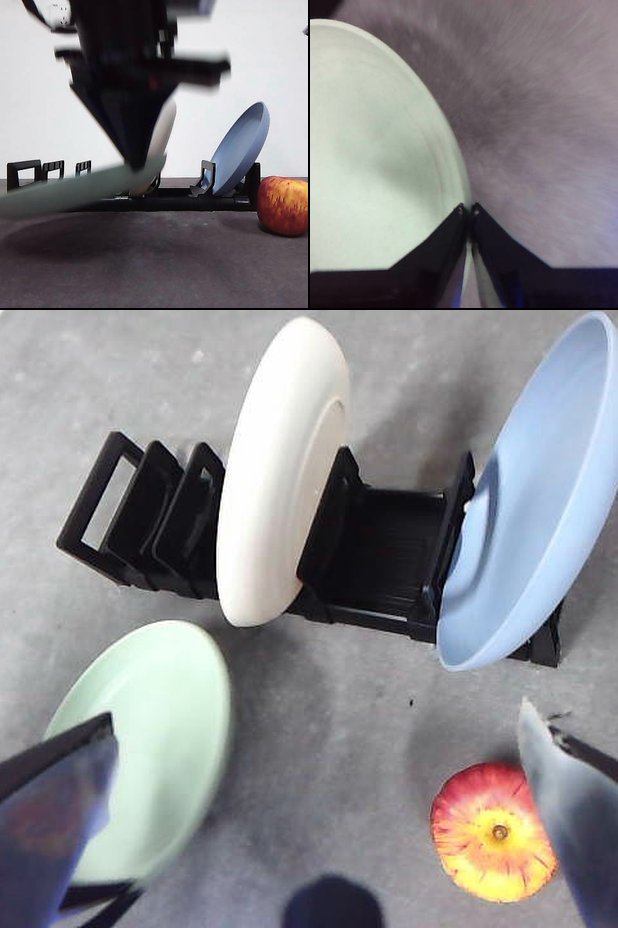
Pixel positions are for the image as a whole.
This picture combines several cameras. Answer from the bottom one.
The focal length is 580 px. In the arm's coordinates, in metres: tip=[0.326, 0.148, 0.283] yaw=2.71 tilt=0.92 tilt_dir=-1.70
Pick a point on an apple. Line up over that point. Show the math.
Apple: at (493, 831)
Spot straight below the gripper: (461, 841)
Offset right in the picture ≈ 0.017 m
Offset up in the picture ≈ 0.004 m
Picture right, in the arm's axes = (cos(yaw), sin(yaw)) = (cos(2.71), sin(2.71)) = (-0.908, 0.418)
Picture up, in the arm's axes = (-sin(yaw), cos(yaw)) = (-0.418, -0.908)
Move = offset right × picture right + offset up × picture up = 0.017 × (-0.908, 0.418) + 0.004 × (-0.418, -0.908) = (-0.017, 0.003) m
New position = tip + move = (0.326, 0.148) + (-0.017, 0.003) = (0.309, 0.151) m
Distance to move = √((-0.017)² + 0.003²) = 0.017 m
Lined up already (within 0.02 m)? 0.017 < 0.02, so yes
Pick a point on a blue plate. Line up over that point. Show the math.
Blue plate: at (540, 503)
Spot straight below the gripper: (461, 841)
Offset right in the picture ≈ 0.068 m
Offset up in the picture ≈ 0.185 m
Picture right, in the arm's axes = (cos(yaw), sin(yaw)) = (cos(2.71), sin(2.71)) = (-0.908, 0.418)
Picture up, in the arm's axes = (-sin(yaw), cos(yaw)) = (-0.418, -0.908)
Move = offset right × picture right + offset up × picture up = 0.068 × (-0.908, 0.418) + 0.185 × (-0.418, -0.908) = (-0.139, -0.140) m
New position = tip + move = (0.326, 0.148) + (-0.139, -0.140) = (0.187, 0.008) m
Distance to move = √((-0.139)² + (-0.140)²) = 0.197 m
Lined up already (within 0.02 m)? 0.197 ≥ 0.02, so no
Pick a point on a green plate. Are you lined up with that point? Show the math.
Green plate: at (154, 737)
Spot straight below the gripper: (461, 841)
Offset right in the picture ≈ -0.233 m
Offset up in the picture ≈ 0.088 m
Picture right, in the arm's axes = (cos(yaw), sin(yaw)) = (cos(2.71), sin(2.71)) = (-0.908, 0.418)
Picture up, in the arm's axes = (-sin(yaw), cos(yaw)) = (-0.418, -0.908)
Move = offset right × picture right + offset up × picture up = -0.233 × (-0.908, 0.418) + 0.088 × (-0.418, -0.908) = (0.175, -0.177) m
New position = tip + move = (0.326, 0.148) + (0.175, -0.177) = (0.501, -0.029) m
Distance to move = √(0.175² + (-0.177)²) = 0.249 m
Lined up (within 0.02 m)? 0.249 ≥ 0.02, so no
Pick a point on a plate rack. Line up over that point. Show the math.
Plate rack: at (379, 547)
Spot straight below the gripper: (461, 841)
Offset right in the picture ≈ -0.048 m
Offset up in the picture ≈ 0.222 m
Picture right, in the arm's axes = (cos(yaw), sin(yaw)) = (cos(2.71), sin(2.71)) = (-0.908, 0.418)
Picture up, in the arm's axes = (-sin(yaw), cos(yaw)) = (-0.418, -0.908)
Move = offset right × picture right + offset up × picture up = -0.048 × (-0.908, 0.418) + 0.222 × (-0.418, -0.908) = (-0.049, -0.222) m
New position = tip + move = (0.326, 0.148) + (-0.049, -0.222) = (0.277, -0.074) m
Distance to move = √((-0.049)² + (-0.222)²) = 0.227 m
Lined up already (within 0.02 m)? 0.227 ≥ 0.02, so no
